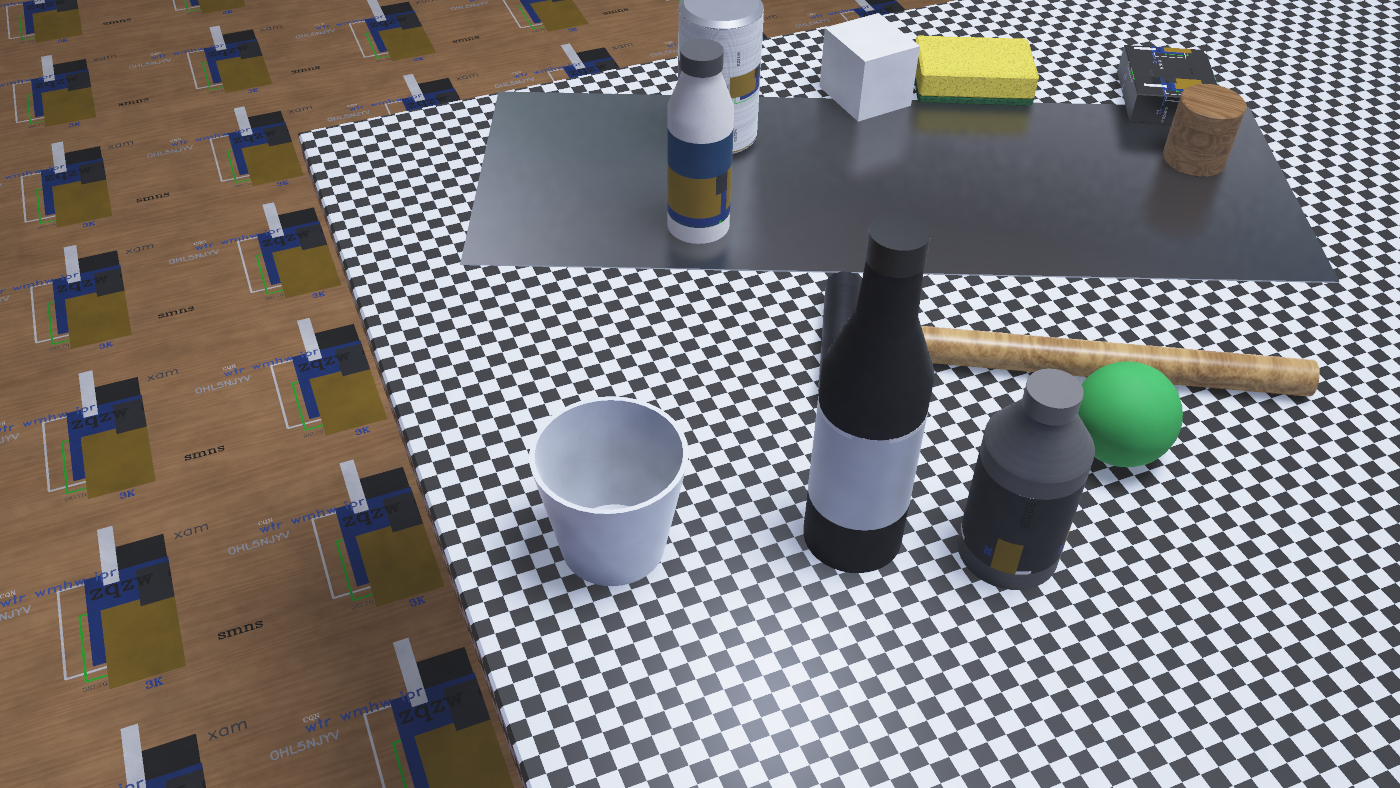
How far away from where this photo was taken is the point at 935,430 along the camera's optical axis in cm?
86.0

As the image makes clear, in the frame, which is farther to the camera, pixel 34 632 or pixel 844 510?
pixel 34 632

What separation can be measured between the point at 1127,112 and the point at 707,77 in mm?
428

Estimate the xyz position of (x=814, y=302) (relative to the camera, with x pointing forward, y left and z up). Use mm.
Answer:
(949, -83, 66)

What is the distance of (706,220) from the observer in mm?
978

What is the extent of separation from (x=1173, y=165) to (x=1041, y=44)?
21.0cm

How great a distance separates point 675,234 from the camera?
3.268 ft

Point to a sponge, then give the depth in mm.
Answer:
[975, 71], 1120 mm

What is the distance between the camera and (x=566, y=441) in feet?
2.503

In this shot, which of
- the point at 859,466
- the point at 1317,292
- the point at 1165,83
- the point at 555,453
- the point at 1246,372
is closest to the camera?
the point at 859,466

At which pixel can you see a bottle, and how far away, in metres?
[699, 146], 0.931 metres

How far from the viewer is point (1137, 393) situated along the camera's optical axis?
31.32 inches

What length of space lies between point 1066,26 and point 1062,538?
66.6 centimetres

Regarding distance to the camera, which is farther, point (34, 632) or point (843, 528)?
point (34, 632)

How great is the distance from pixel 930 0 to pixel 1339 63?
154.9 centimetres

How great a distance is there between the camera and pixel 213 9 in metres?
2.585

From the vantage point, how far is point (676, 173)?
956mm

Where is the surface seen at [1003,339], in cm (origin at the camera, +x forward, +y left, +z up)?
(88.6, -20.5, 3.7)

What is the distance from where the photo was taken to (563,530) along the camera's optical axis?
0.731 meters
